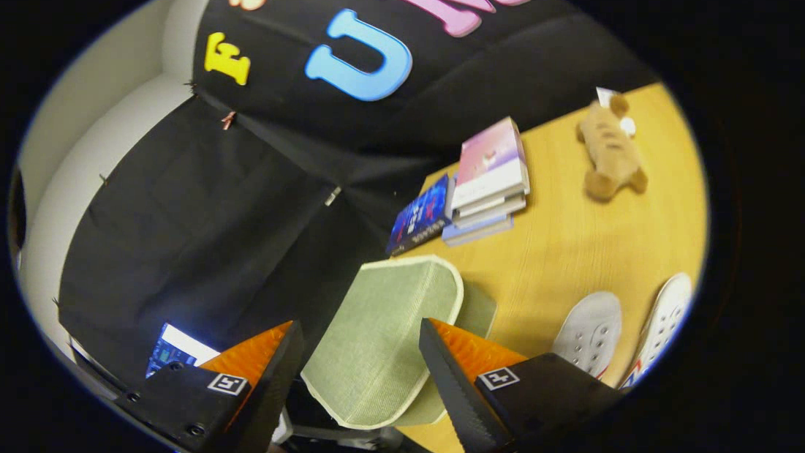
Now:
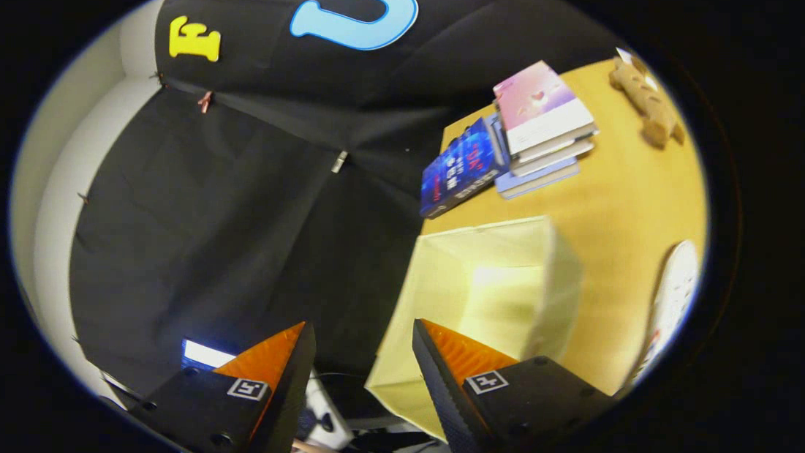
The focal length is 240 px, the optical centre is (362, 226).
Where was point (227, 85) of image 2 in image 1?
[248, 109]
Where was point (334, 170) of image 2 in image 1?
[327, 203]
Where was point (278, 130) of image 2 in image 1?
[286, 159]
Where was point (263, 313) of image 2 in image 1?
[240, 315]
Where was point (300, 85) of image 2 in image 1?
[310, 123]
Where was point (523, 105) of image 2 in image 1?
[476, 164]
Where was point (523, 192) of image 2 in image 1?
[462, 242]
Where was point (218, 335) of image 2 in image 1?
[197, 325]
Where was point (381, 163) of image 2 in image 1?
[369, 201]
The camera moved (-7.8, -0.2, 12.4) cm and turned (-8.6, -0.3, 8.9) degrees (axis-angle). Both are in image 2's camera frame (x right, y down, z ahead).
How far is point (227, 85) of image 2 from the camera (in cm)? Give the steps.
Same point in image 1: (248, 109)
Lens distortion: too large to triangulate
Depth by eye ≈ 76.4 cm
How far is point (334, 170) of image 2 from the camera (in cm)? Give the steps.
Same point in image 1: (327, 203)
Lens distortion: too large to triangulate
Depth by eye ≈ 98.5 cm
